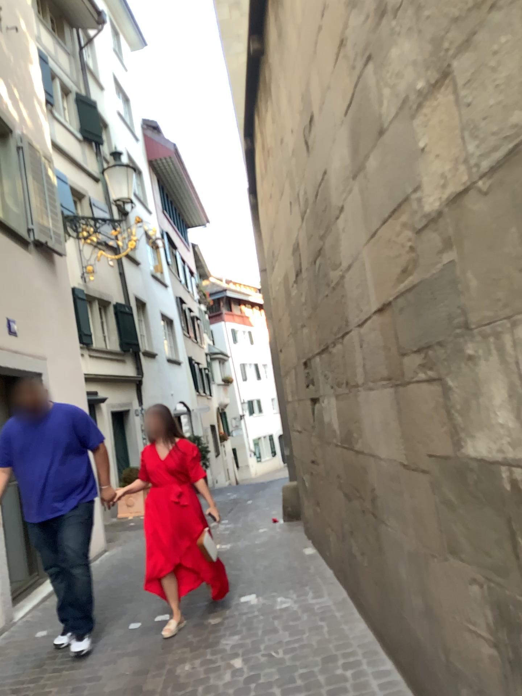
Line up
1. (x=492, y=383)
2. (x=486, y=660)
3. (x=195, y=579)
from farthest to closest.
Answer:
1. (x=195, y=579)
2. (x=486, y=660)
3. (x=492, y=383)

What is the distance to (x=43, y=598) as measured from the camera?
15.6 ft

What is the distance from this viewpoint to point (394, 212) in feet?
6.36

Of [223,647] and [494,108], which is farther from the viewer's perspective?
[223,647]

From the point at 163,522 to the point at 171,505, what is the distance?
13 centimetres

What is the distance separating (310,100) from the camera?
10.2 feet

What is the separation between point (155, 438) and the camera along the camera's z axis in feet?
13.9

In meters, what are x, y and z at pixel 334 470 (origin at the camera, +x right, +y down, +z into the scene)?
(0.49, 0.84, 3.73)

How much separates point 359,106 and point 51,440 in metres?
2.90

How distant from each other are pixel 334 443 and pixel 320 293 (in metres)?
0.95

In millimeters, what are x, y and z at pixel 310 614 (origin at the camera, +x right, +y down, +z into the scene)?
(312, 1701, 3559)

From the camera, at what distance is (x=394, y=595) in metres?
2.48

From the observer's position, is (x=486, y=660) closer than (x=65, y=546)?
Yes

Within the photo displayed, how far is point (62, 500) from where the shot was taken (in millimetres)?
3854

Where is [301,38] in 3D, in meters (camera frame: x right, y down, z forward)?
(0.23, -1.65, 3.14)

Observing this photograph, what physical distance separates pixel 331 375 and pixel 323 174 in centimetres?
117

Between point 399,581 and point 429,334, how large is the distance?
1192 mm

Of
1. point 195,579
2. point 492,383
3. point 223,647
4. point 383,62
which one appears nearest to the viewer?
point 492,383

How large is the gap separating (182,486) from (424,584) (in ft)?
7.82

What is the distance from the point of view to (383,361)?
2.30 m

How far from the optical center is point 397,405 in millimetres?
2180

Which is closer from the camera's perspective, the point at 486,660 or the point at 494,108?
the point at 494,108

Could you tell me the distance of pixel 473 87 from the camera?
1370 mm
